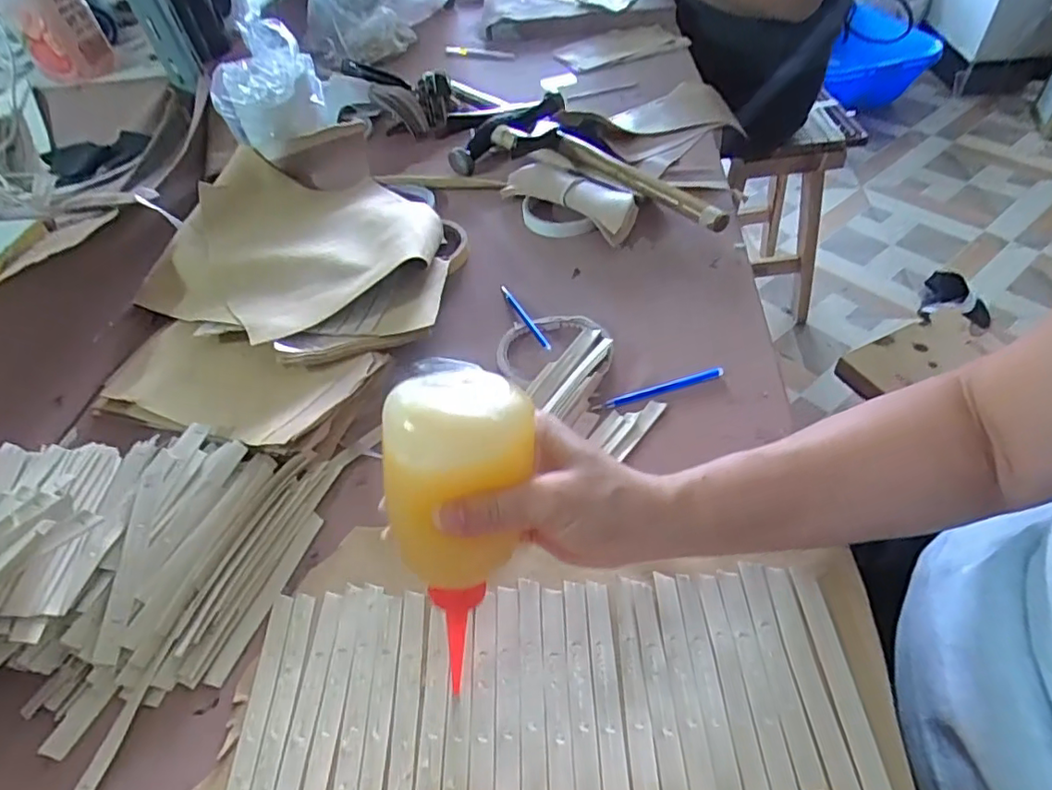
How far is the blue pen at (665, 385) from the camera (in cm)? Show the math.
Edges: (593, 409), (723, 370)
True size across the line of sight ≈ 10.4 cm
Size in the image = √((723 - 593)² + (409 - 370)²) = 136 px
Focal length ≈ 600 px
Depth = focal length · true size / size in the image = 600 · 10.4 / 136 = 45.9 cm
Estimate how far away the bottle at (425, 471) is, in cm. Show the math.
Edges: (458, 369), (458, 693)
True size across the line of sight ≈ 15.6 cm
Size in the image = 693 - 369 = 324 px
Depth = focal length · true size / size in the image = 600 · 15.6 / 324 = 28.9 cm
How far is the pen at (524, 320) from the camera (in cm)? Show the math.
Edges: (500, 286), (550, 350)
True size across the line of sight ≈ 6.9 cm
Size in the image = √((550 - 500)² + (350 - 286)²) = 81 px
Depth = focal length · true size / size in the image = 600 · 6.9 / 81 = 51.1 cm
